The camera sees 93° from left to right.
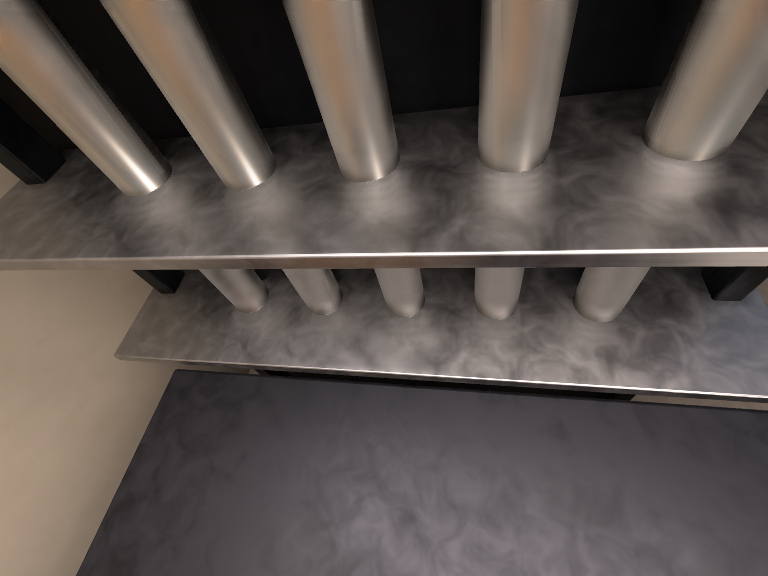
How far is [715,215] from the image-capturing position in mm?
372

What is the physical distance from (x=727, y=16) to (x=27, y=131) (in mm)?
1018

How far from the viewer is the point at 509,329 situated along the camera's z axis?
0.751 metres

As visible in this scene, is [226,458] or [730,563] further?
[226,458]

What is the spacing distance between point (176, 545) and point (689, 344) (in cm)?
104.9

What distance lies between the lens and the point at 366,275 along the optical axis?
90.5 cm

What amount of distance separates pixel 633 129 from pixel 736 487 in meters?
0.610

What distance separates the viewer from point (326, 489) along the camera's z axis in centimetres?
71.5

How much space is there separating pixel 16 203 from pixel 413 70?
0.751 metres

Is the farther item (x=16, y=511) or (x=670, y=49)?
(x=16, y=511)

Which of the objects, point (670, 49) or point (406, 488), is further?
point (406, 488)

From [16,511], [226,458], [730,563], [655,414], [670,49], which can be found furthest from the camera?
[16,511]

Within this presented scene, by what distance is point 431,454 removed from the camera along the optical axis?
2.348 ft

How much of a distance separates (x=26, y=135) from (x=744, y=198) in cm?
108.4

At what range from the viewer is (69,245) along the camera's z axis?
0.559 metres

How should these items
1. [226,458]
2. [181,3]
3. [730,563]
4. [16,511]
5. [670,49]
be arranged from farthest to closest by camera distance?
[16,511], [226,458], [730,563], [670,49], [181,3]

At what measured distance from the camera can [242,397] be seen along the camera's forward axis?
0.864 meters

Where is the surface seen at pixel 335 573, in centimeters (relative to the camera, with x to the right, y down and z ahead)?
(-8.5, 50.1, 63.6)

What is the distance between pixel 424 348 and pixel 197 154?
0.567 m

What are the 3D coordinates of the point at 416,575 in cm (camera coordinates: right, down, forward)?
(5.5, 48.7, 61.3)

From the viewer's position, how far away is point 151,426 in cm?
86.6

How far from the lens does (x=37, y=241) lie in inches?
22.91

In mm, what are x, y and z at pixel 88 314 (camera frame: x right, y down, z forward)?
(-888, 80, 1089)
